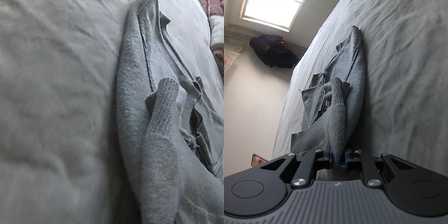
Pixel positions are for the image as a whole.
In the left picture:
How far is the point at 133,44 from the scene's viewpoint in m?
0.245

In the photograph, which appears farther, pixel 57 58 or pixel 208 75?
pixel 208 75

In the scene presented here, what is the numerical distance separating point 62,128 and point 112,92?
74 mm

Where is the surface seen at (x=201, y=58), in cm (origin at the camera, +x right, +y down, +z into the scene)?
(24.2, -16.0, 61.5)

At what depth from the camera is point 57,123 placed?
0.143 meters

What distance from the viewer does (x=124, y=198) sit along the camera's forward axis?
16.4 centimetres

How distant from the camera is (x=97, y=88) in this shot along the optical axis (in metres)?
0.189

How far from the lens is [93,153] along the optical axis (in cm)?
15.8

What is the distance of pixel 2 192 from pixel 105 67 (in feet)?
0.464

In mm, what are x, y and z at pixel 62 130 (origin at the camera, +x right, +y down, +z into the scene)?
(-31, 10, 145)

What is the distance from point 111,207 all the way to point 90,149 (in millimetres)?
42

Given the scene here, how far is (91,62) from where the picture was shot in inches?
7.70

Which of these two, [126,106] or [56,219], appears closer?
[56,219]

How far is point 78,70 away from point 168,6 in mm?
448

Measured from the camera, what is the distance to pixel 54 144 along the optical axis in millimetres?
136

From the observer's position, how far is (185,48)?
500 millimetres

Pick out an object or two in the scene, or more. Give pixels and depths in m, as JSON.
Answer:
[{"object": "grey knit sweater", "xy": [156, 116], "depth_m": 0.168}, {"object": "grey bed sheet", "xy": [2, 98], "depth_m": 0.118}]

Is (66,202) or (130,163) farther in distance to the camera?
(130,163)
